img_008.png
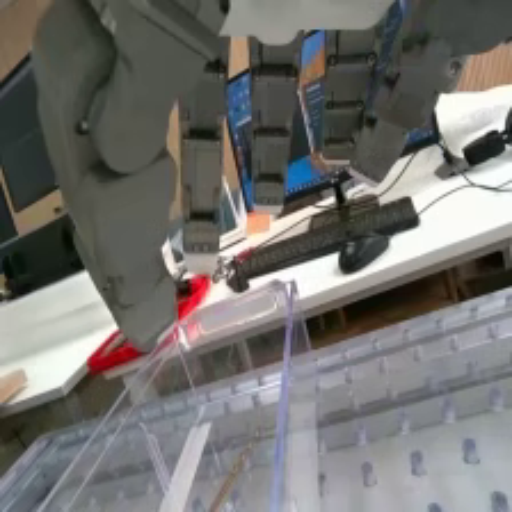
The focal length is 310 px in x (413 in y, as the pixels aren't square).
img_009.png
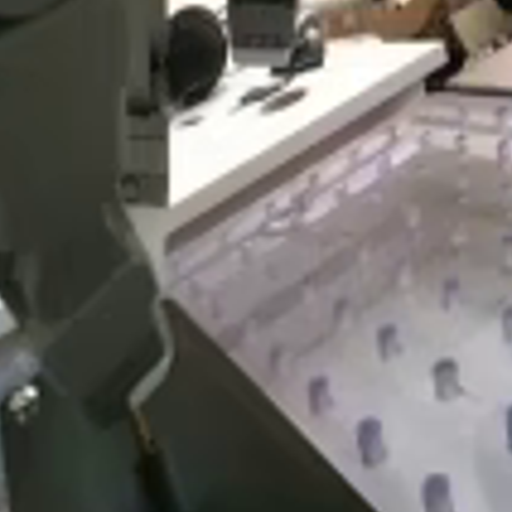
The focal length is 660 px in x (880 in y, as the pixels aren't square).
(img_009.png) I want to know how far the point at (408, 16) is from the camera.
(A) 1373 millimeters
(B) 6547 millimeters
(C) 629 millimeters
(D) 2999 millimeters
D
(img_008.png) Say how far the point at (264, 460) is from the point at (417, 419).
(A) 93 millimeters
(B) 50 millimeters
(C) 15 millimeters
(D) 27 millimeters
A
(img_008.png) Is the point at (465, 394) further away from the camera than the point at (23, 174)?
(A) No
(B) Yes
A
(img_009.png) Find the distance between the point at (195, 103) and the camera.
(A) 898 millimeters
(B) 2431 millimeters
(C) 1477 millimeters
A
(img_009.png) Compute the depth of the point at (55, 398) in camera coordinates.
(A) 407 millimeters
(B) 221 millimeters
B
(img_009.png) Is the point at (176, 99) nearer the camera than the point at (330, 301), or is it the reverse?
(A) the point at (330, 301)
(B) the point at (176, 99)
A
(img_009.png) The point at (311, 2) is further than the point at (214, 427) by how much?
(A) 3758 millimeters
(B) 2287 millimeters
B
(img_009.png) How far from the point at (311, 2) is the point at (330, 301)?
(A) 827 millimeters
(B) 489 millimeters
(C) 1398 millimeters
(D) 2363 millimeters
D
